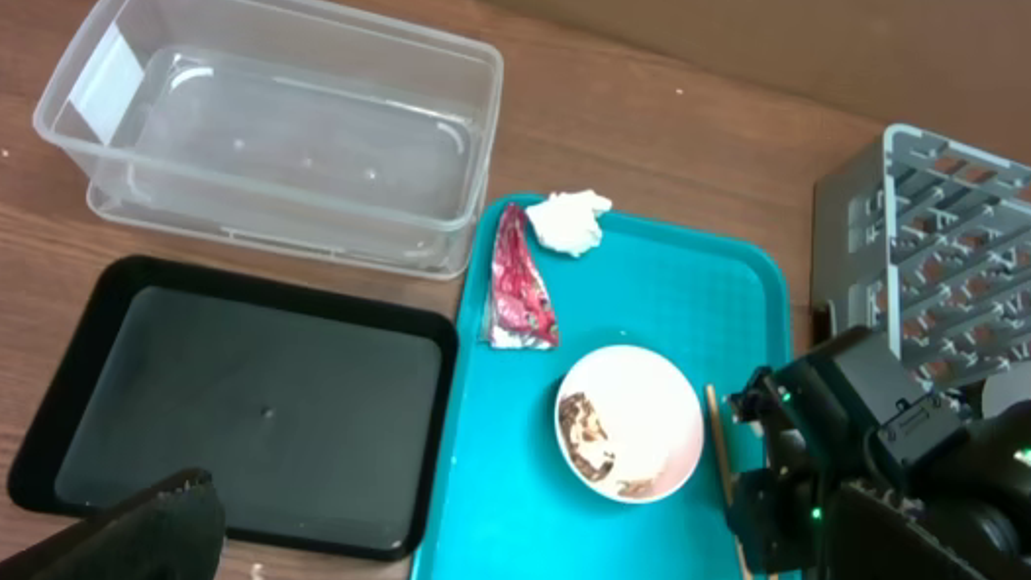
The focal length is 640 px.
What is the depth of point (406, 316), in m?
0.514
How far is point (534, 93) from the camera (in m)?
0.668
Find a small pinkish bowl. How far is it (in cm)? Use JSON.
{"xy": [630, 381], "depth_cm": 52.6}
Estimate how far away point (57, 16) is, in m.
0.592
